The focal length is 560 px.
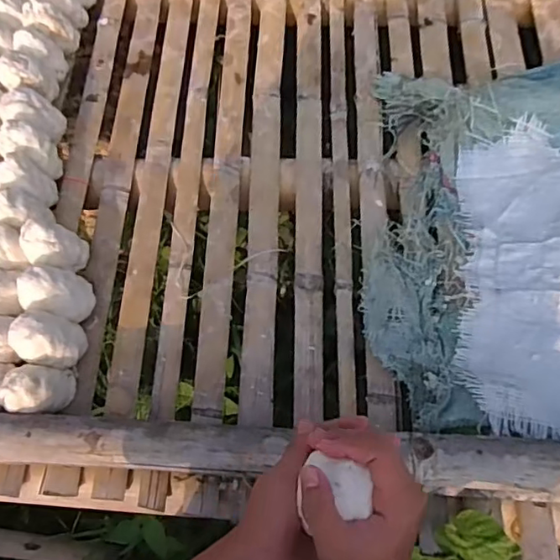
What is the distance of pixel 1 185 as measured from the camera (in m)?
0.768

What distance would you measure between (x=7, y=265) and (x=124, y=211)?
0.203 metres

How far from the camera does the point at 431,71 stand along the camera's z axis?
1054 mm

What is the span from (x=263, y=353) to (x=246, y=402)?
3.02 inches

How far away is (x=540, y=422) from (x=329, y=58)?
0.690m

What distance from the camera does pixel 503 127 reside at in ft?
3.038

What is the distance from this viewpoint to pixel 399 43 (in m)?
1.087

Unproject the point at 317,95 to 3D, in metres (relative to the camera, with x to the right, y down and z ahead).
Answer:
(0.057, -0.307, 1.007)

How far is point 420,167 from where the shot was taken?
3.067ft

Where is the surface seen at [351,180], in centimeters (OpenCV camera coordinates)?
(10.5, -15.1, 92.1)

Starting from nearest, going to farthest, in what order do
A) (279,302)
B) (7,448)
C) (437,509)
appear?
(7,448), (437,509), (279,302)

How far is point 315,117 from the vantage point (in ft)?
3.222

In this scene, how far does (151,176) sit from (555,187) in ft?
1.983

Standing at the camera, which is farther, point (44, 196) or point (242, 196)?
point (242, 196)

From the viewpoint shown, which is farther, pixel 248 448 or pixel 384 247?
pixel 384 247

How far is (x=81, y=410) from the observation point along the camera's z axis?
697 millimetres

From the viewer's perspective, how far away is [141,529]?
100.5cm

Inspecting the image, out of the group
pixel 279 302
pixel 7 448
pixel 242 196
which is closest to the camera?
pixel 7 448

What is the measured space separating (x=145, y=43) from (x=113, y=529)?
92.1 centimetres

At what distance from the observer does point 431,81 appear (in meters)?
1.001

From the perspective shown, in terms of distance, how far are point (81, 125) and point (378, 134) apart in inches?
19.11

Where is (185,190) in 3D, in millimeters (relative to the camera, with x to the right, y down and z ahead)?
(-150, -137, 883)

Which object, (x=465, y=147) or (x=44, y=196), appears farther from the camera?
(x=465, y=147)
